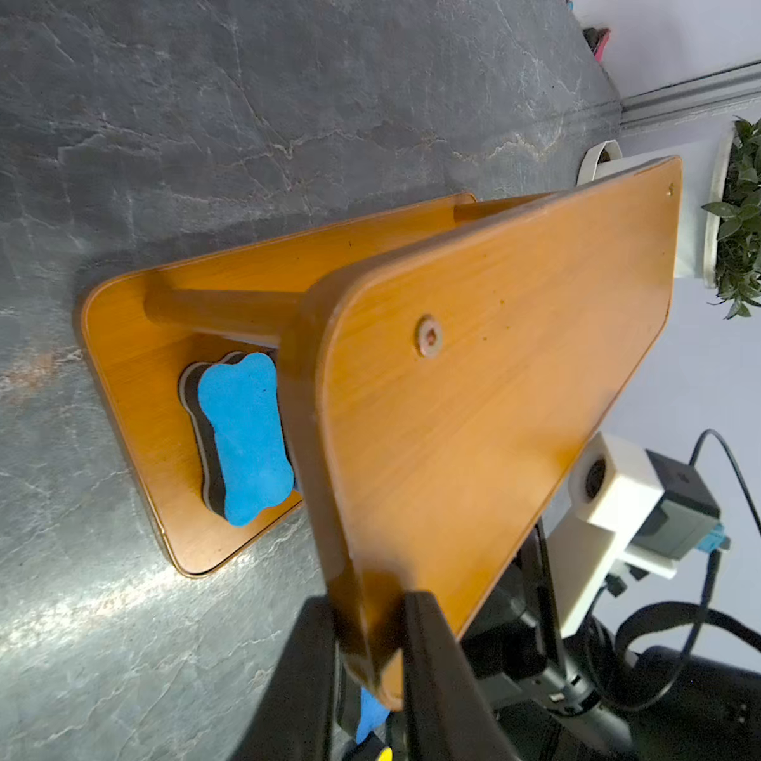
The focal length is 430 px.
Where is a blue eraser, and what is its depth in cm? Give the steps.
Position in the image: (229, 392)
Edges: (223, 360), (257, 515)
Apparent size = sqrt((257 - 223)^2 + (515 - 360)^2) = 159 px
True size: about 7.2 cm
Distance from the camera = focal length * true size / apparent size = 430 * 7.2 / 159 = 19.5 cm
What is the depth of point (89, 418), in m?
0.17
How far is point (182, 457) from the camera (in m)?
0.20
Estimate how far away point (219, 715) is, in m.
0.23
